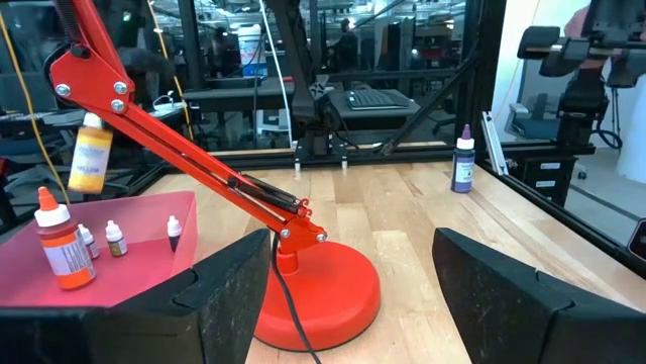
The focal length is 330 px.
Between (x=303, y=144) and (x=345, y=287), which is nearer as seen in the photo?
(x=345, y=287)

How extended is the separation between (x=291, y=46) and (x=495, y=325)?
1.944 ft

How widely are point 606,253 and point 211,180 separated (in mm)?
486

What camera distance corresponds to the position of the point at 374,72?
3195 mm

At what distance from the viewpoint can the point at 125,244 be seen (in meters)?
0.440

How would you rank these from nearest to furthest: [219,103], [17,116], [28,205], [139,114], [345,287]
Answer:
[139,114], [345,287], [219,103], [17,116], [28,205]

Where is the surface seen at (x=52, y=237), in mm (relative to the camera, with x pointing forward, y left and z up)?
(346, 292, -56)

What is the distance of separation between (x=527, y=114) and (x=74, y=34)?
3.457m

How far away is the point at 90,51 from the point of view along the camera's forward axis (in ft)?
0.797

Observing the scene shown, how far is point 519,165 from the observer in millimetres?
777

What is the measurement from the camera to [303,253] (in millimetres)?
373

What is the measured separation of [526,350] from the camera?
6.4cm

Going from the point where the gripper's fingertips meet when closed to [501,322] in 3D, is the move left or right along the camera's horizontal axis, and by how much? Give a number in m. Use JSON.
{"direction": "right", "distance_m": 0.028}

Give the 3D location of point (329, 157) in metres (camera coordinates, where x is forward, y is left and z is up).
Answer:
(0.763, -0.009, 0.064)

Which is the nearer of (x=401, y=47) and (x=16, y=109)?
(x=16, y=109)

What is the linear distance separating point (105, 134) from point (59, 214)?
11.7cm

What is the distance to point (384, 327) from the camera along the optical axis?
1.009ft

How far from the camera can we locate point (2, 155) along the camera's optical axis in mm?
2072

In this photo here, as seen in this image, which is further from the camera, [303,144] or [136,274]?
[303,144]

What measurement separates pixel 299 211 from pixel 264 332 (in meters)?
0.112

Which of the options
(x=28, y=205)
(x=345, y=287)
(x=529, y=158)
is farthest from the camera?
(x=28, y=205)

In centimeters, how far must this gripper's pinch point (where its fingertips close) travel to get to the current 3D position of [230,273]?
4.9

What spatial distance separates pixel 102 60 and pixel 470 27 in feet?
2.370

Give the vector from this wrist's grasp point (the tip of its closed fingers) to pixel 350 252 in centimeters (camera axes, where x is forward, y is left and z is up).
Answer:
(26.3, -1.8, -5.8)

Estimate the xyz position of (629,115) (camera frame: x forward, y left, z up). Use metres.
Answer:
(2.964, -2.781, 0.632)

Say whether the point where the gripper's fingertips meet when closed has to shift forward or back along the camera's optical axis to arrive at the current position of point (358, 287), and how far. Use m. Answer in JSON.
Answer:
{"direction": "forward", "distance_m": 0.210}

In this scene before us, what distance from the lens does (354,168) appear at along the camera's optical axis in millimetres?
757
